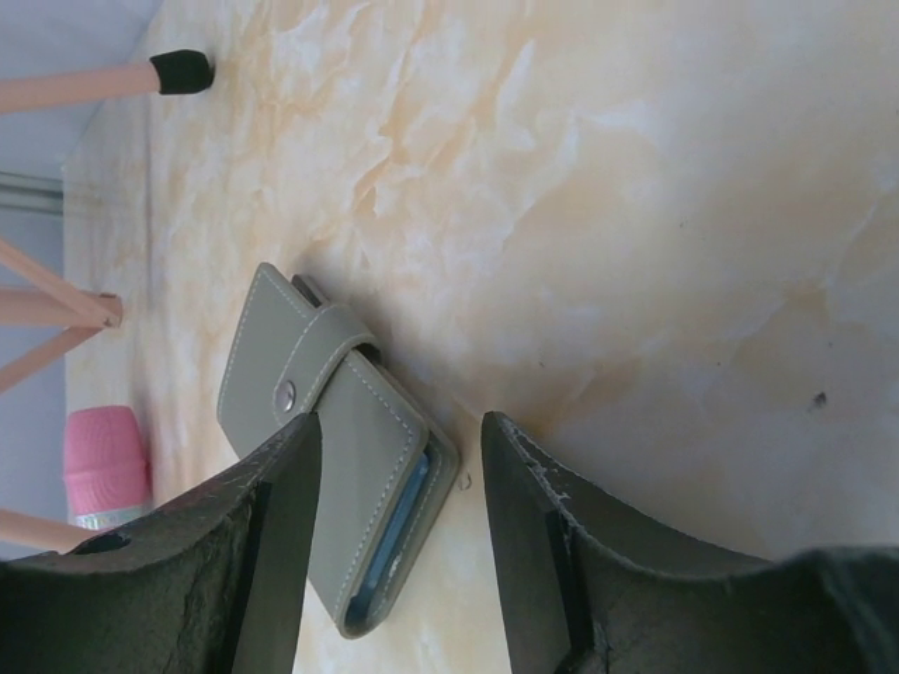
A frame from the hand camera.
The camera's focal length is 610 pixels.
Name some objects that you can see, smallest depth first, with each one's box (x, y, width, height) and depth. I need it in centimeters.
- gray leather wallet: [218, 264, 241, 373]; 15.9 cm
- pink plastic bottle: [65, 406, 85, 125]; 34.7 cm

